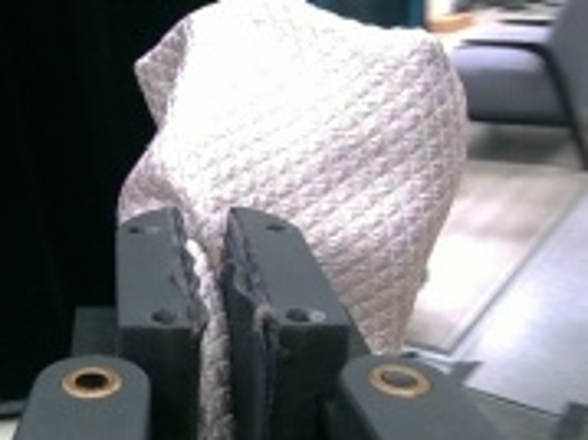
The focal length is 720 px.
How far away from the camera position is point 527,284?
6.927ft

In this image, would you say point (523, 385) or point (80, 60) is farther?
point (523, 385)

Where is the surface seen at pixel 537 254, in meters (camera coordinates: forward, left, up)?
(2.277, -0.690, -0.103)

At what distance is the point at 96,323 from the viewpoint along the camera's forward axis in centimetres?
8.7

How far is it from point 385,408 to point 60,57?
1391mm

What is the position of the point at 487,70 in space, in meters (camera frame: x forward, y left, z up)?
(2.914, -0.707, 0.564)

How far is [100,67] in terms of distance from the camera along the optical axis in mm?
1348

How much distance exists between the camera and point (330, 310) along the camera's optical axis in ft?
0.26

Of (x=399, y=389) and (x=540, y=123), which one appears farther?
(x=540, y=123)

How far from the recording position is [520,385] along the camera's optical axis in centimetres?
168.4

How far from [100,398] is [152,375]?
0.036 feet

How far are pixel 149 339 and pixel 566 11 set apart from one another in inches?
120.62

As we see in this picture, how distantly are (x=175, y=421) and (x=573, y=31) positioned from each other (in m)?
3.06

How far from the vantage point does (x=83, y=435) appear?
0.198ft

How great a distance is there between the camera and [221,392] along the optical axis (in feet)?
0.29

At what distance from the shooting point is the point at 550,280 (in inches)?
83.41

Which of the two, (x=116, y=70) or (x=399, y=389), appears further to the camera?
(x=116, y=70)

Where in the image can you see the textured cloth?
[303, 119]
